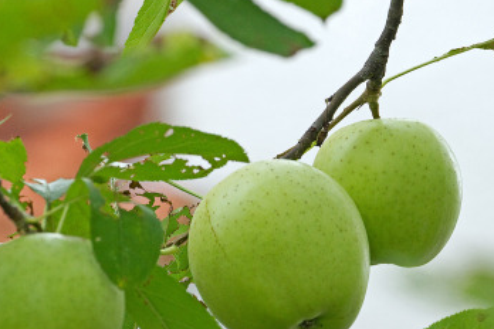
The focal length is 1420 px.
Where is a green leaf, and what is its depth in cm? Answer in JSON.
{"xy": [161, 153], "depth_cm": 60.0}
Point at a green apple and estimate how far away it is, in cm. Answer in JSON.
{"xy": [280, 257], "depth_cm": 59.3}
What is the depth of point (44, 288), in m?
0.517
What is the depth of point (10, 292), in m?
0.519
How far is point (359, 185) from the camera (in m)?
0.651
